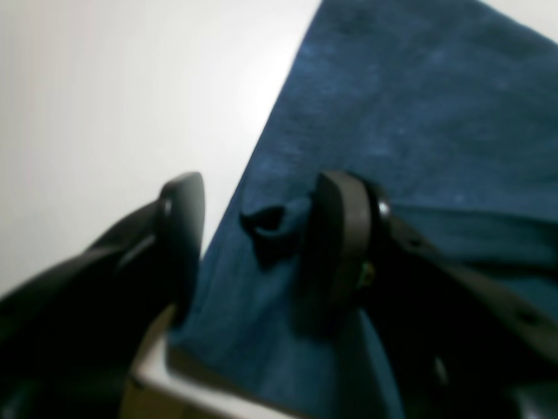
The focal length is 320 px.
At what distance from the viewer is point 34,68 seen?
0.136 m

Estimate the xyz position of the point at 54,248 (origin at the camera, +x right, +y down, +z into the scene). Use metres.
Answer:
(-0.086, 0.015, 0.116)

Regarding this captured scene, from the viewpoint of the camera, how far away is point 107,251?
71 mm

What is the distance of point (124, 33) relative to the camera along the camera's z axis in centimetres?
14.5

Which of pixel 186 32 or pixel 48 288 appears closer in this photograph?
pixel 48 288

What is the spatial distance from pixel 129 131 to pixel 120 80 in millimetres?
27

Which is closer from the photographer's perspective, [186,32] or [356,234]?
[356,234]

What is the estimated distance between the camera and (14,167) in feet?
0.403

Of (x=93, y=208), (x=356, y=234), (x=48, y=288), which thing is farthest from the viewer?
(x=93, y=208)

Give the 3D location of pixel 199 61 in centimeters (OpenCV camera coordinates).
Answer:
(-3.7, -6.8, 14.4)

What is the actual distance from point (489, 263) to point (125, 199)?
0.142 metres

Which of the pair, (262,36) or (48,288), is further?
(262,36)

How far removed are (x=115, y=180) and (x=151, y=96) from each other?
41 millimetres

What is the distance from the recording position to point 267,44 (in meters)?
0.150

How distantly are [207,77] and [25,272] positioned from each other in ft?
0.356

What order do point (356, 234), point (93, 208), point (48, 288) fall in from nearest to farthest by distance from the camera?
point (48, 288), point (356, 234), point (93, 208)

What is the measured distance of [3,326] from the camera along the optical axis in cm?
4.8

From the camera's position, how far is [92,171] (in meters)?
0.125

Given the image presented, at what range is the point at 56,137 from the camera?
0.421 feet

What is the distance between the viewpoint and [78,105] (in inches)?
5.25

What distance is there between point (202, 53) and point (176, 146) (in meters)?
0.049

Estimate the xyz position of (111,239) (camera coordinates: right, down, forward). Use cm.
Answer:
(-4.2, 0.8, 7.7)

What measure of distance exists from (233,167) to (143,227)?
0.177ft
